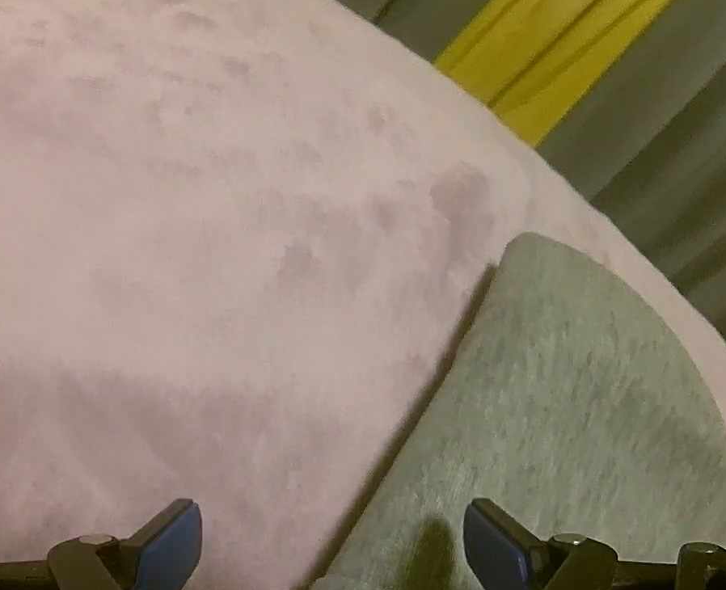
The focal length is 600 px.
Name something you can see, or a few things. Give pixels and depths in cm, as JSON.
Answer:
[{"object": "plush pink bed cover", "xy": [22, 218], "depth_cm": 22.6}]

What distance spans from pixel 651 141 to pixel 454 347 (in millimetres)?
1047

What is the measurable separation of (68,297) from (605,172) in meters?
1.19

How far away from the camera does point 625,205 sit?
122.9 centimetres

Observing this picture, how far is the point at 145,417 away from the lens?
0.21m

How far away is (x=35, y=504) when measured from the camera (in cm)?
16.9

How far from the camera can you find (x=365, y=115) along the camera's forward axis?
408 millimetres

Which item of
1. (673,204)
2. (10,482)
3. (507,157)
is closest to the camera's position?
(10,482)

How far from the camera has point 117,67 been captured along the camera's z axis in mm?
309

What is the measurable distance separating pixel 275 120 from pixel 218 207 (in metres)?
0.09

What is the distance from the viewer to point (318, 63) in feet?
1.38

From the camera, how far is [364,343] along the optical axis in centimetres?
28.7

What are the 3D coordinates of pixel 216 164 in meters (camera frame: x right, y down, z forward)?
(-0.075, -0.069, 0.304)

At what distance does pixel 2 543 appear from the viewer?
155 mm

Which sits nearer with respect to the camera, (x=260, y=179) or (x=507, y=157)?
(x=260, y=179)

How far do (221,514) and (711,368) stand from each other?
49.3 cm

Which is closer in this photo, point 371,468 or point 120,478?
point 120,478

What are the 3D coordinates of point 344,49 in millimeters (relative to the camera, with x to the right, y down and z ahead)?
(-13, -197, 458)
